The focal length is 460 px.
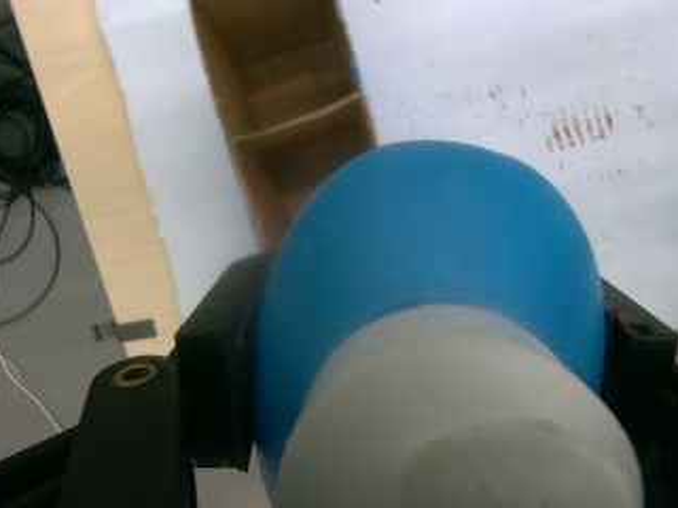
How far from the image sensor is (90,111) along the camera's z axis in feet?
1.684

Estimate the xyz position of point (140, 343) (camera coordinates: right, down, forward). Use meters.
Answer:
(-0.231, 0.105, 0.546)

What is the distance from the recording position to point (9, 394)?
1.296m

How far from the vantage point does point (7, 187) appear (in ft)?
4.005

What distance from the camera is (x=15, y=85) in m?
1.193

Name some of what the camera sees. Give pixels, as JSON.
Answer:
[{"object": "bottle", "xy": [429, 286]}]

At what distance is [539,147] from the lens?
483 mm

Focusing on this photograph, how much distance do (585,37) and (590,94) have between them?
59 millimetres

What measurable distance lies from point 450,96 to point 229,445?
0.469 meters

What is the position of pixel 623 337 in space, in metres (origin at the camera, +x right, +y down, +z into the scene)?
(0.049, 0.014, 0.077)

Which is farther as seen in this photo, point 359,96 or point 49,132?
point 49,132

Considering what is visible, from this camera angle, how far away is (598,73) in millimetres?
471

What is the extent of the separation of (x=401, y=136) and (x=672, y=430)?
0.445 meters

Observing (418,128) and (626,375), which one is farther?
(418,128)

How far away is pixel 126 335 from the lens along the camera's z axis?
54.4 cm

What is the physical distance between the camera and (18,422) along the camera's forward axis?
4.284 feet

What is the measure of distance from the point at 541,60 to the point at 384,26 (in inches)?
6.63

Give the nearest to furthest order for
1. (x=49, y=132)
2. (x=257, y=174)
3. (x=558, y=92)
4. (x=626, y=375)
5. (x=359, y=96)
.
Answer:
(x=626, y=375)
(x=359, y=96)
(x=257, y=174)
(x=558, y=92)
(x=49, y=132)
